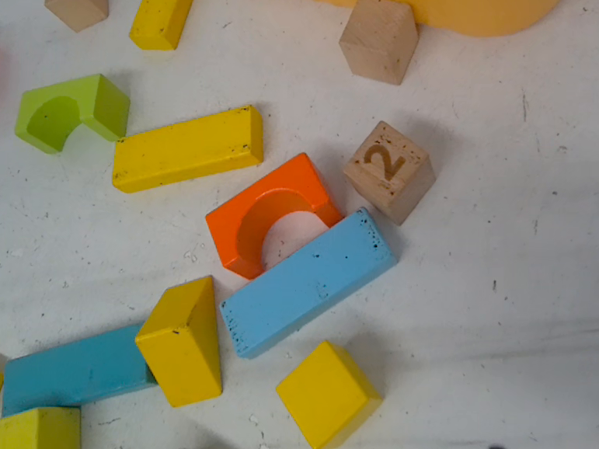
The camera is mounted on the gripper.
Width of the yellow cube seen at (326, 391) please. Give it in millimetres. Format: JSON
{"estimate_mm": 33}
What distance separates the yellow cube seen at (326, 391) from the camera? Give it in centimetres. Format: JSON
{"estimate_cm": 21.6}
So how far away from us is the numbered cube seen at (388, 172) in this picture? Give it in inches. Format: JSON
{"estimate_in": 9.5}
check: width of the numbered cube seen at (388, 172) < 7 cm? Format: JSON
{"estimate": true}
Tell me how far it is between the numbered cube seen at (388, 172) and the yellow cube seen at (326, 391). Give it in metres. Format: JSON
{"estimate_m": 0.093}
